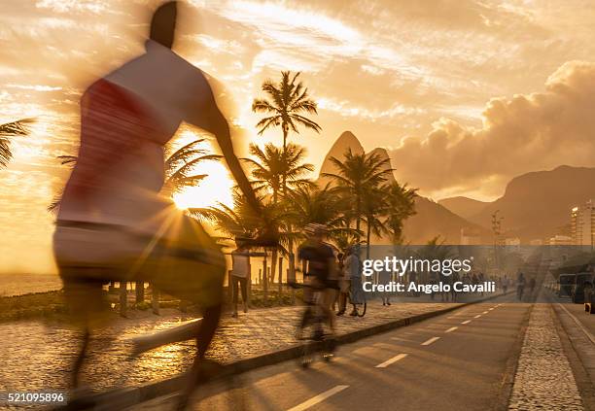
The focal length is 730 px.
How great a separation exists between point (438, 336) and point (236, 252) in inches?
494

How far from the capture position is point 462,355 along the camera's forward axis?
36.4 feet

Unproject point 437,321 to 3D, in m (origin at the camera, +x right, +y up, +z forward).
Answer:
(4.13, -3.40, 21.56)

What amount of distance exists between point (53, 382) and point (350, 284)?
50.6 ft

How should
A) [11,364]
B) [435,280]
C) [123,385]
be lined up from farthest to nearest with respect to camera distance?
[435,280] → [11,364] → [123,385]

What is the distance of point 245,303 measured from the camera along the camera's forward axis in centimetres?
2008

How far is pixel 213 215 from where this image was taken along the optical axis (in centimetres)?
3144

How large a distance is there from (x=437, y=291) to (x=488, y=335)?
39.3m

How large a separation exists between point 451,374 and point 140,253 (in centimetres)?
685

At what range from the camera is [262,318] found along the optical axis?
61.3 feet

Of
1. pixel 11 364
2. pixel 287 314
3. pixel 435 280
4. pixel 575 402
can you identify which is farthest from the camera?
pixel 435 280

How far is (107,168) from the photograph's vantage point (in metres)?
2.65

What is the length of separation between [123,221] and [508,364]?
8337 millimetres

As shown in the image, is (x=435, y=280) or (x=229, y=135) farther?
(x=435, y=280)

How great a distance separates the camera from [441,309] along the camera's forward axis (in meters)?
28.4

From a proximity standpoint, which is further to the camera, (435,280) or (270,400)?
(435,280)

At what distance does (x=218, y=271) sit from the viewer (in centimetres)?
280

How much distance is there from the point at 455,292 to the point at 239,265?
3354 centimetres

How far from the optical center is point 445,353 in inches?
447

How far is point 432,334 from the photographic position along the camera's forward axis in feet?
50.8

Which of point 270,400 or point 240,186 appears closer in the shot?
point 240,186

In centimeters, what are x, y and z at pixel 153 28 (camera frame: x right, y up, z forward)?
(-56, 69, 286)

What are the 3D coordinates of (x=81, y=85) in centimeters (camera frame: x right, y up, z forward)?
(-82, 45, 278)
